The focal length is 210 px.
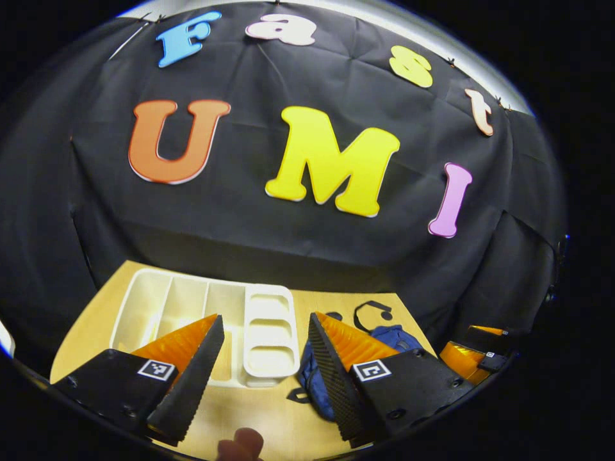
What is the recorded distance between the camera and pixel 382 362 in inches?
2.75

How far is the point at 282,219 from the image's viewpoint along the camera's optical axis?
0.55 meters

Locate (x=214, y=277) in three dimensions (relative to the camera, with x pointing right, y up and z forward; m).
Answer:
(-0.307, -0.183, 0.615)

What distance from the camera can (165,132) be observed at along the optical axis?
36.9 cm

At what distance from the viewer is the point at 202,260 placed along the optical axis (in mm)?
570

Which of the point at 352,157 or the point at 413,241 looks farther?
the point at 413,241

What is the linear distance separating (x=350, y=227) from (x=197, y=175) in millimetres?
458

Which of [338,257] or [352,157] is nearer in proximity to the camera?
[352,157]

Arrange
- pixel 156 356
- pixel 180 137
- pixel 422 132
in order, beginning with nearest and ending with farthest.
1. pixel 156 356
2. pixel 180 137
3. pixel 422 132

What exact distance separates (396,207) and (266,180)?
0.40 m

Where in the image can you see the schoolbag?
(391, 334)

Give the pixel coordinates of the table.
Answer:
(248,422)

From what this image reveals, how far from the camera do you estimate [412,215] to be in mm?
615

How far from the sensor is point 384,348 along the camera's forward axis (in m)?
0.09

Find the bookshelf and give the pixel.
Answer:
[163, 307]

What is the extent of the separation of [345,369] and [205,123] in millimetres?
556

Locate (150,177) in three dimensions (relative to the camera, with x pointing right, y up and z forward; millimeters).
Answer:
(-418, 171, 410)

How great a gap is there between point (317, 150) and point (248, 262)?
418 millimetres

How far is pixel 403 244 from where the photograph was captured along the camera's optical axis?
0.66 m

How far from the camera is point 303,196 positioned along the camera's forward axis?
52.3 centimetres
